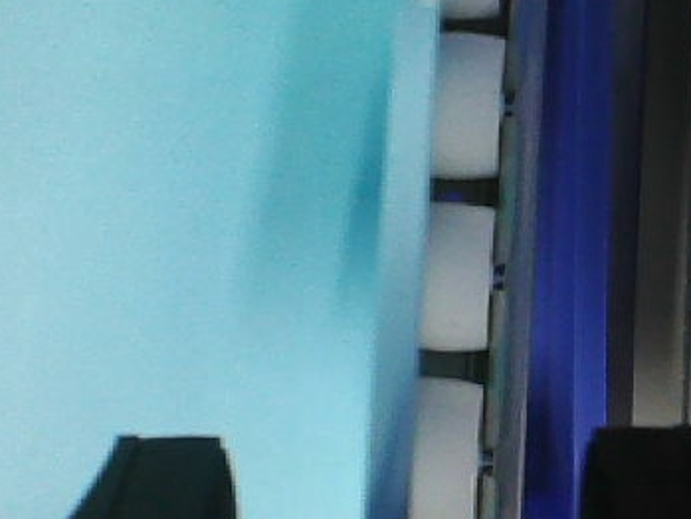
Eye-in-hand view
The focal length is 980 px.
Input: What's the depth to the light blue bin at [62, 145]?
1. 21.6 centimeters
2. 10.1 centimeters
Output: 1. 21.6 centimeters
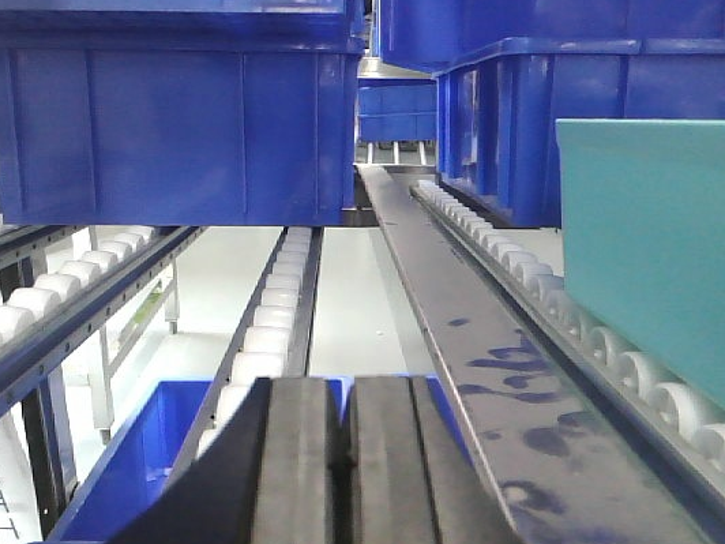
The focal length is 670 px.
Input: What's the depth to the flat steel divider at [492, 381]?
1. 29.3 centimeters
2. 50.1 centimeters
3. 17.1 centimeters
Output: 1. 29.3 centimeters
